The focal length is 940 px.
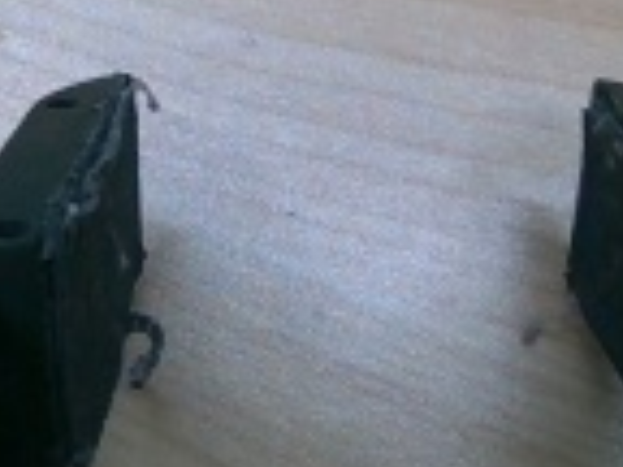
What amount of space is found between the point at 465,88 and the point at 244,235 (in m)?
0.034

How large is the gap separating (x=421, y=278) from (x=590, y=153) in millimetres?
27

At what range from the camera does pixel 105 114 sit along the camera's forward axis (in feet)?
0.275

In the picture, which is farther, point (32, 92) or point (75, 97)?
point (32, 92)

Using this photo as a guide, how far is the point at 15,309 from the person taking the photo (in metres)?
0.065

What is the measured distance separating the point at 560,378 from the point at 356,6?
2.10 inches

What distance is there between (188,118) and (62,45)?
0.066 ft

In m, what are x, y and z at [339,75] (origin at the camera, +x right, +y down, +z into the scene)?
(0.004, -0.020, 0.118)

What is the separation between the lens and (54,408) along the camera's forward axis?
68 mm

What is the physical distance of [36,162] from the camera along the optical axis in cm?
7.4

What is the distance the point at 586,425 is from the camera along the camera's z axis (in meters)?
0.103

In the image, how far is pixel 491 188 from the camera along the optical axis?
0.113m

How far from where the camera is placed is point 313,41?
0.395ft

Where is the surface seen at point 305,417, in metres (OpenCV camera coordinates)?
(-0.001, 0.019, 0.102)

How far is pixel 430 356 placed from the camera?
0.346ft

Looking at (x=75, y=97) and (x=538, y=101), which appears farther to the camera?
(x=538, y=101)

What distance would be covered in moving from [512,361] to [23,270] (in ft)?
0.197

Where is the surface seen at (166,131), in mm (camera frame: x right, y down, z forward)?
(-18, -13, 115)

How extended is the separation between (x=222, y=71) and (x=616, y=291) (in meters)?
0.057

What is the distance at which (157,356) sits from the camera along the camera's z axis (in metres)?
0.104
